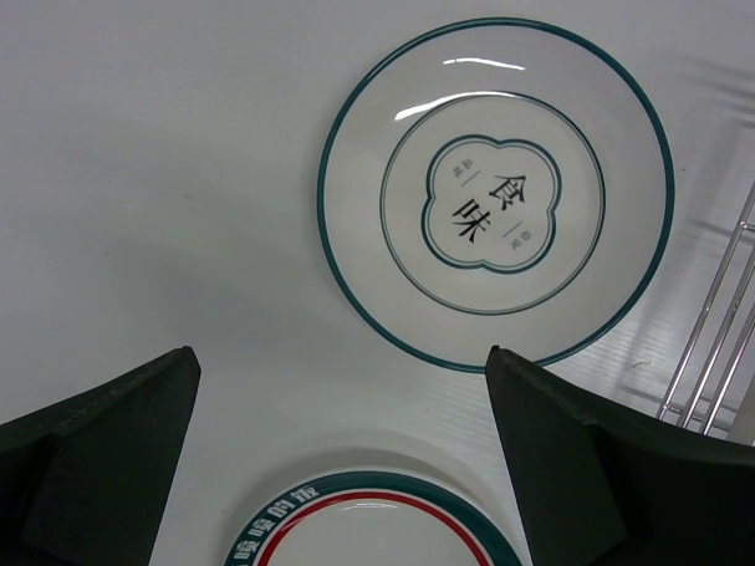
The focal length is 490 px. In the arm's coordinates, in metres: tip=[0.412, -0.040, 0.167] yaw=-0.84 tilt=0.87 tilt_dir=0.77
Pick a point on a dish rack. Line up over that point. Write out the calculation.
Dish rack: at (673, 404)
Where the gripper would land: (362, 328)
Offset right in the picture ≈ 0.190 m
Offset up in the picture ≈ -0.048 m
Picture right, in the arm's axes = (cos(yaw), sin(yaw)) = (cos(-0.84), sin(-0.84)) = (0.667, -0.745)
Picture up, in the arm's axes = (-sin(yaw), cos(yaw)) = (0.745, 0.667)
Move = offset right × picture right + offset up × picture up = 0.190 × (0.667, -0.745) + (-0.048) × (0.745, 0.667) = (0.091, -0.174) m
New position = tip + move = (0.412, -0.040) + (0.091, -0.174) = (0.503, -0.214) m
Distance to move = √(0.091² + (-0.174)²) = 0.196 m
Lined up before moving (within 0.02 m)? 0.196 ≥ 0.02, so no
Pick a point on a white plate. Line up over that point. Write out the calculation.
White plate: at (496, 185)
Where the gripper would land: (362, 328)
Offset right in the picture ≈ 0.082 m
Offset up in the picture ≈ 0.085 m
Picture right, in the arm's axes = (cos(yaw), sin(yaw)) = (cos(-0.84), sin(-0.84)) = (0.667, -0.745)
Picture up, in the arm's axes = (-sin(yaw), cos(yaw)) = (0.745, 0.667)
Move = offset right × picture right + offset up × picture up = 0.082 × (0.667, -0.745) + 0.085 × (0.745, 0.667) = (0.118, -0.004) m
New position = tip + move = (0.412, -0.040) + (0.118, -0.004) = (0.530, -0.044) m
Distance to move = √(0.118² + (-0.004)²) = 0.118 m
Lined up before moving (within 0.02 m)? 0.118 ≥ 0.02, so no
